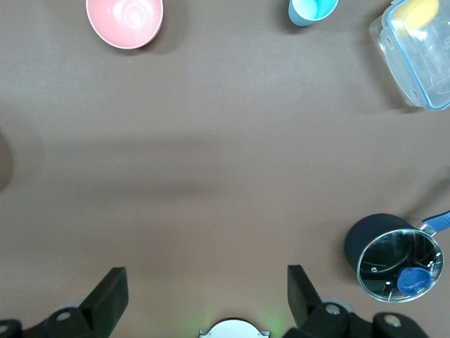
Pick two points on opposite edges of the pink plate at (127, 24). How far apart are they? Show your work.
True size ~ 12.9 cm
Opposite edges: (91, 24), (161, 24)
Apparent size = 161 - 91 = 70 px
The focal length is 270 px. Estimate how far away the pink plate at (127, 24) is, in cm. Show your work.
Distance from the camera = focal length * true size / apparent size = 270 * 12.9 / 70 = 49.8 cm
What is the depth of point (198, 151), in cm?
58.9
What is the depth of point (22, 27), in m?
0.541
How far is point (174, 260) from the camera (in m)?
0.657
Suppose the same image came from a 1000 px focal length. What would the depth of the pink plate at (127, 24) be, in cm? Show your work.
Distance from the camera = focal length * true size / apparent size = 1000 * 12.9 / 70 = 184.3 cm
